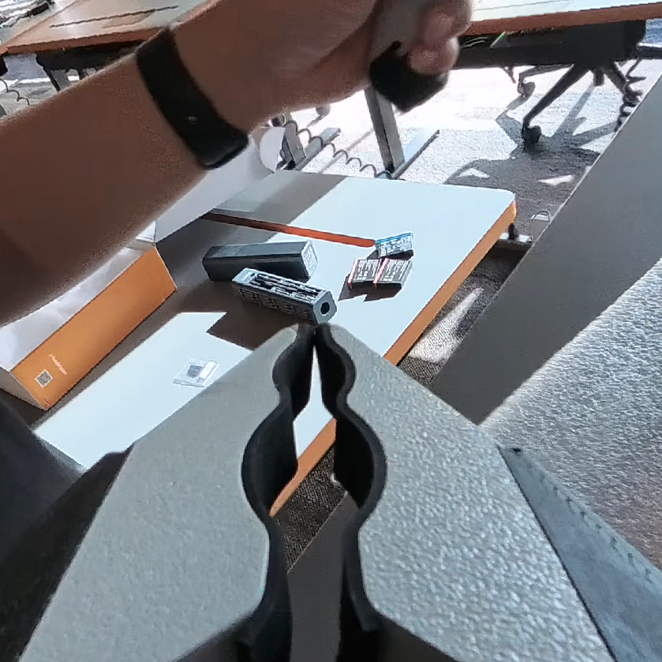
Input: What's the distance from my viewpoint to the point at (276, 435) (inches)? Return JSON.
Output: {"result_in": 4.0}
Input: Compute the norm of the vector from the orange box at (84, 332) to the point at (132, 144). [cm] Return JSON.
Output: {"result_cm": 67.4}
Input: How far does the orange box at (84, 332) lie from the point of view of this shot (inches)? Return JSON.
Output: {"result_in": 36.6}
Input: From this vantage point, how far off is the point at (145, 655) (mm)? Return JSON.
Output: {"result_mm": 64}
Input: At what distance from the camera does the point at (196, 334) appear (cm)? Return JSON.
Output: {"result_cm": 94.1}
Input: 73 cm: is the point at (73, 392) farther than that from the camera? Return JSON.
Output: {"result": true}
